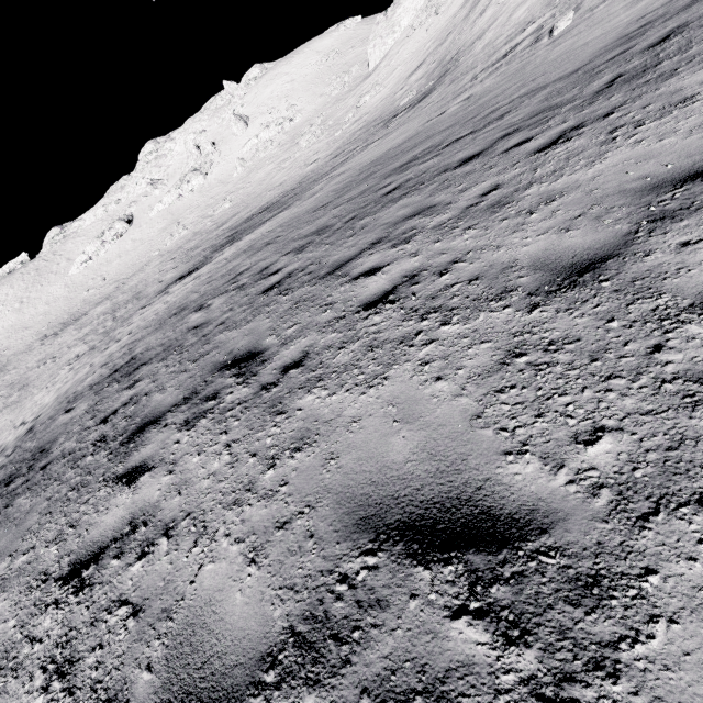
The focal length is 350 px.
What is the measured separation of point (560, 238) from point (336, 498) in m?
3.30

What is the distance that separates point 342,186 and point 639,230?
13720 millimetres

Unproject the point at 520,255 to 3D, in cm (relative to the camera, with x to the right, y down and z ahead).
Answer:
(178, -101, 371)

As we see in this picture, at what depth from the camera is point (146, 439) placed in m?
4.77

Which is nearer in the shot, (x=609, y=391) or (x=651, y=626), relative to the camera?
(x=651, y=626)

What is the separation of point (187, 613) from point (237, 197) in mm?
49248

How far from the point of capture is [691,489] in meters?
1.54

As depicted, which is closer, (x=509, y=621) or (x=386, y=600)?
(x=509, y=621)

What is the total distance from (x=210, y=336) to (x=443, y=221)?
5.06 meters

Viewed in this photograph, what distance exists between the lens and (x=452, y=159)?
332 inches

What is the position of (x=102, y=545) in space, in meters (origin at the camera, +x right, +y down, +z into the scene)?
(-2.42, 1.88, 3.42)

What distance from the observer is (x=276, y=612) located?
80.3 inches

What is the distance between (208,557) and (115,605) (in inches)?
34.3

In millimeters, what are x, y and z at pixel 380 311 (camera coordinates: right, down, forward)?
(355, -488, 4281)

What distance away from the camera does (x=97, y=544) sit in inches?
137

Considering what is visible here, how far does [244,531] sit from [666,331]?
3169 millimetres

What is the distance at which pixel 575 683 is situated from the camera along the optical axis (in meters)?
1.28

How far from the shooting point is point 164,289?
82.1ft

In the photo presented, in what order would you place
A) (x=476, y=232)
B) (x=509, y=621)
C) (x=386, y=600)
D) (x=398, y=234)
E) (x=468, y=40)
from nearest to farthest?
(x=509, y=621) → (x=386, y=600) → (x=476, y=232) → (x=398, y=234) → (x=468, y=40)

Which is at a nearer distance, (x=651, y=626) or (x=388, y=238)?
(x=651, y=626)

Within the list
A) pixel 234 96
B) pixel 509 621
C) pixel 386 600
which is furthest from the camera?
pixel 234 96

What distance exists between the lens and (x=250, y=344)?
561cm

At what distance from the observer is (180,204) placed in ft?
177
